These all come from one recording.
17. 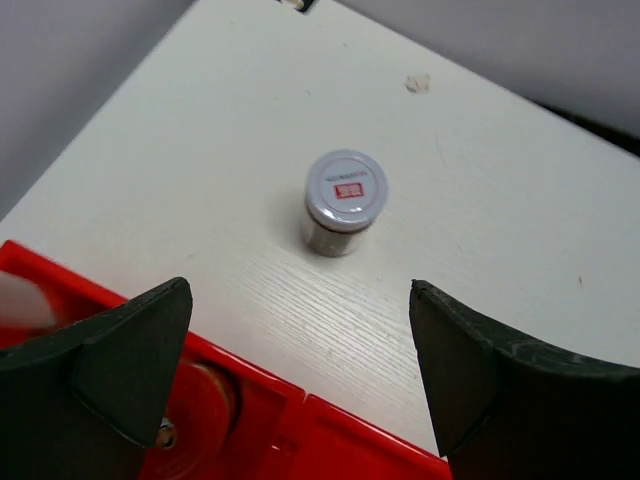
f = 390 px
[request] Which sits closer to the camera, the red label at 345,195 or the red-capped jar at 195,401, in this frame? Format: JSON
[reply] {"value": "red-capped jar"}
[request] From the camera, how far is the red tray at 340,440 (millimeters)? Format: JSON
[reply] {"value_mm": 325}
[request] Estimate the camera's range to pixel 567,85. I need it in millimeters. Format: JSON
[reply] {"value_mm": 437}
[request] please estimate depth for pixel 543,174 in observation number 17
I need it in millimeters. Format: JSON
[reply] {"value_mm": 415}
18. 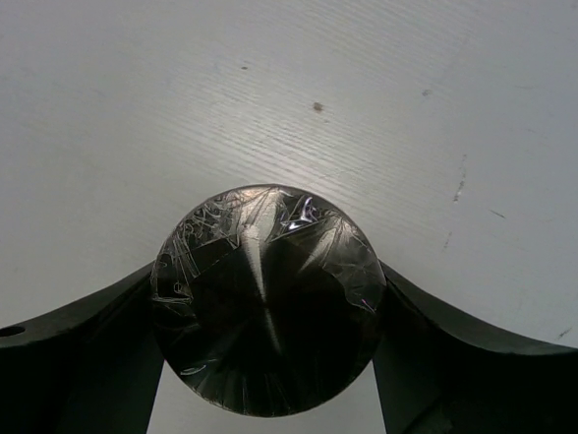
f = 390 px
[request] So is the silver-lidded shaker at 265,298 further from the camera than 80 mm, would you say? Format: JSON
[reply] {"value": true}
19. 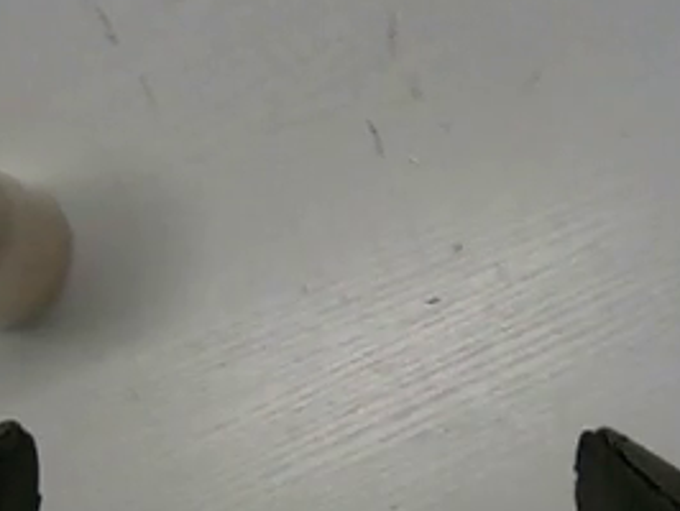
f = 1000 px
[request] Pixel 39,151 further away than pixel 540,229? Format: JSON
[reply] {"value": true}
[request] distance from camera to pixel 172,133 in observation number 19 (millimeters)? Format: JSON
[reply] {"value_mm": 422}
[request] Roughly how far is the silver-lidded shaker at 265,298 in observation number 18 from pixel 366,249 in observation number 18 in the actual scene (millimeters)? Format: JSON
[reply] {"value_mm": 32}
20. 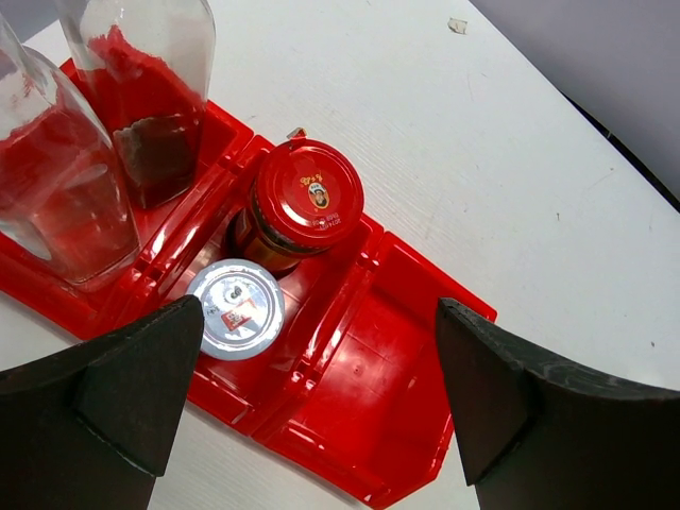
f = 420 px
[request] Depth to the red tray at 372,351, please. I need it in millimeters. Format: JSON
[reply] {"value_mm": 378}
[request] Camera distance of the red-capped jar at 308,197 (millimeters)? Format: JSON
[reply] {"value_mm": 238}
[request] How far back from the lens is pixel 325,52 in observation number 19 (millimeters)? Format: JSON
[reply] {"value_mm": 411}
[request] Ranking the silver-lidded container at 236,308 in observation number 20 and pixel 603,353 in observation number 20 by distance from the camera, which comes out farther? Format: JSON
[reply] {"value": "pixel 603,353 in observation number 20"}
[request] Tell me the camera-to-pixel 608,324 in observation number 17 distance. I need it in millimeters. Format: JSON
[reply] {"value_mm": 374}
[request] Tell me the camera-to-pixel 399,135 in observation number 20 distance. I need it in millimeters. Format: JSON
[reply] {"value_mm": 445}
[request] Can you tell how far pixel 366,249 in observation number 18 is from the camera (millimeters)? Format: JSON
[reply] {"value_mm": 111}
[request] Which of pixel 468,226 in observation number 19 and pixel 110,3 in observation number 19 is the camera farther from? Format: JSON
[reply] {"value": "pixel 110,3 in observation number 19"}
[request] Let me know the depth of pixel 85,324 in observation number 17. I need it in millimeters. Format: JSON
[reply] {"value_mm": 98}
